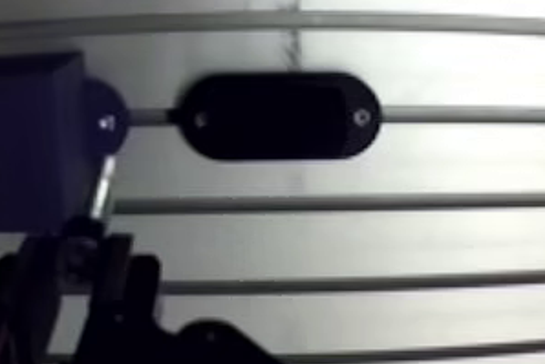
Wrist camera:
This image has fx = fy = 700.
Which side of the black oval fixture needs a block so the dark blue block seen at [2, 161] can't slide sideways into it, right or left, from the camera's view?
left
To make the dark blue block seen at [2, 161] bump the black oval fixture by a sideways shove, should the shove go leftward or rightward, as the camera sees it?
rightward
